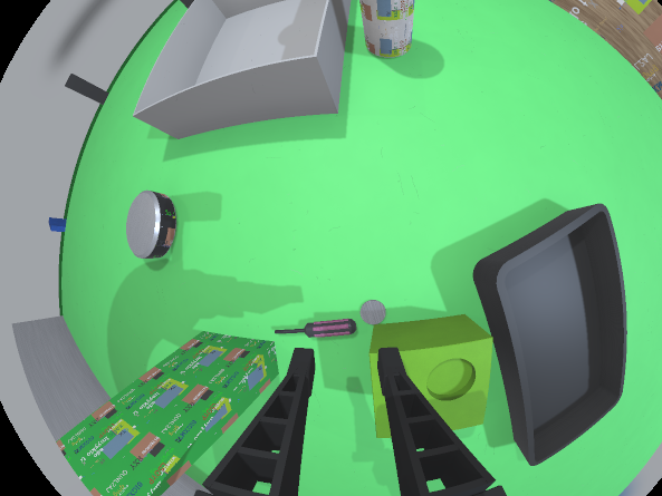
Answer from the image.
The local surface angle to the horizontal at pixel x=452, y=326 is 90 degrees.
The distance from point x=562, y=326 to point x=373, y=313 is 8 inches.
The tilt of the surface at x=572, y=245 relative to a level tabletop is 0 degrees.
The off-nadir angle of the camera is 13 degrees.
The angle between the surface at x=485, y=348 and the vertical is 90 degrees.
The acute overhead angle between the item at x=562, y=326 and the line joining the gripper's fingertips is 67 degrees.
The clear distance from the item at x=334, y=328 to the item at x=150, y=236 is 7 inches.
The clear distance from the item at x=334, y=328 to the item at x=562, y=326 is 4 inches.
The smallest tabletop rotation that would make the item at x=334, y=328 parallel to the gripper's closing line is 9 degrees.
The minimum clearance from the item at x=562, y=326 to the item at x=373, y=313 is 3 inches.
